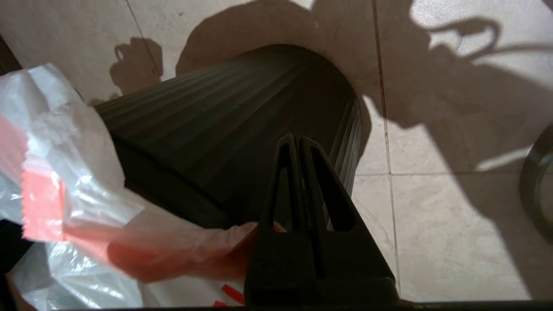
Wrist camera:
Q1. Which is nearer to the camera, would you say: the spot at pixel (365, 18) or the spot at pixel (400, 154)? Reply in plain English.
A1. For the spot at pixel (365, 18) versus the spot at pixel (400, 154), closer to the camera is the spot at pixel (365, 18).

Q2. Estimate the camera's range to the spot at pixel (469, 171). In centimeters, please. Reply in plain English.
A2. Seen from the camera, the spot at pixel (469, 171) lies at a depth of 33.4 centimeters.

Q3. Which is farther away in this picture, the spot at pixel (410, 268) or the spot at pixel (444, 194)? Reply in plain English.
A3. Comparing the spot at pixel (410, 268) with the spot at pixel (444, 194), the object at greater depth is the spot at pixel (410, 268).

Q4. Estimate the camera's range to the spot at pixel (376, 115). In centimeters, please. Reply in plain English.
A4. The spot at pixel (376, 115) lies at roughly 33.7 centimeters from the camera.

